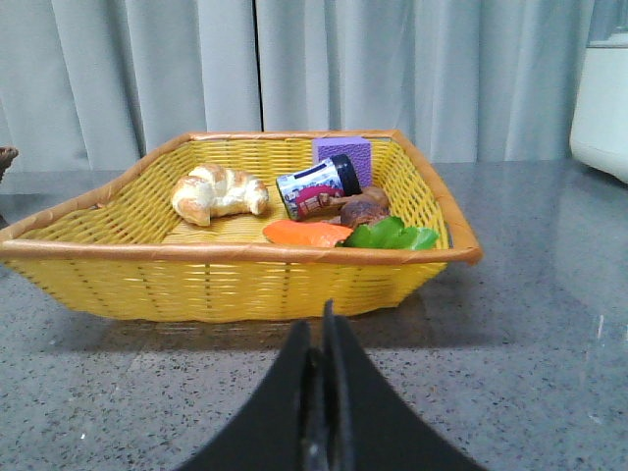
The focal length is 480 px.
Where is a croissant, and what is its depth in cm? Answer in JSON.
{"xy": [219, 190], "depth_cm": 49.8}
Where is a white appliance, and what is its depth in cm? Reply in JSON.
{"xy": [604, 108], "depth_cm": 58.6}
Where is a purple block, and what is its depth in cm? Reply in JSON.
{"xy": [360, 157], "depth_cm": 52.6}
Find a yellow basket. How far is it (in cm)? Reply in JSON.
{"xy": [235, 280], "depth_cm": 27.5}
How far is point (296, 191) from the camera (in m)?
0.475
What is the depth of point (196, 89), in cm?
75.0
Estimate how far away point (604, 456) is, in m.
0.215
